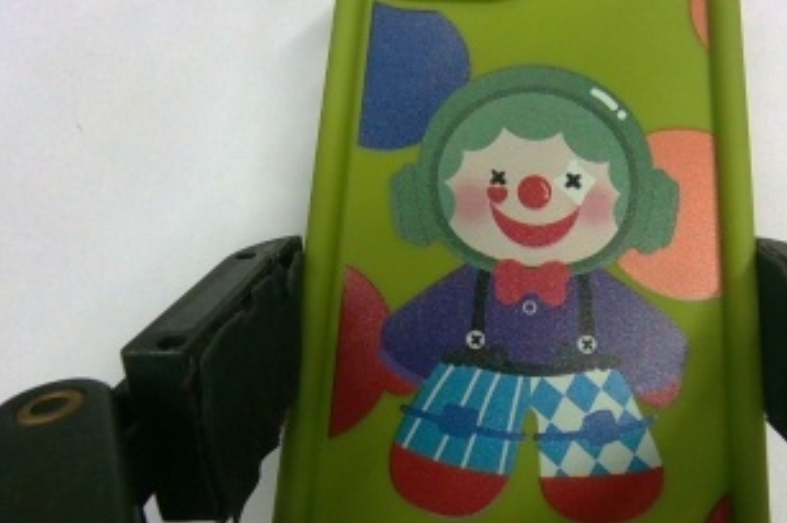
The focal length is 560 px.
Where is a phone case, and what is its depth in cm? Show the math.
Pixel: (526, 416)
Opposite edges: (308, 251), (752, 251)
Size in the image = 752 − 308 = 444 px
Real size ≈ 6.8 cm
Depth = focal length × real size / size in the image = 560 × 6.8 / 444 = 8.6 cm
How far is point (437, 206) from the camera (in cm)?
8.9
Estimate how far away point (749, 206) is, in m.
0.087
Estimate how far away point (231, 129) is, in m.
0.152
